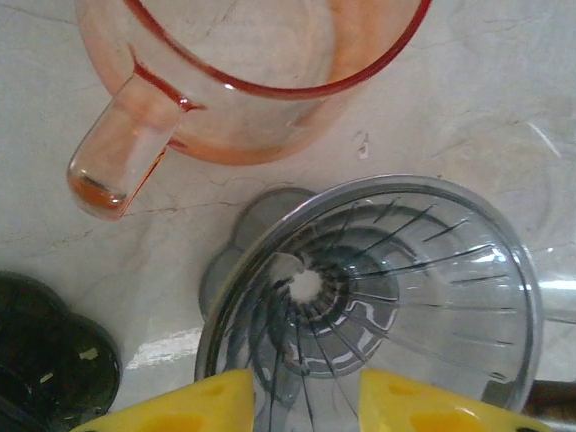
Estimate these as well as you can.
1. For the slowest grab of the dark lid at x=39, y=350, should the gripper parked at the right or left edge of the picture be used?
right
2. Shifting the ribbed cone at x=369, y=300 which way, left or right in the camera view, would widen the horizontal gap between it and the dark lid at x=39, y=350?
right
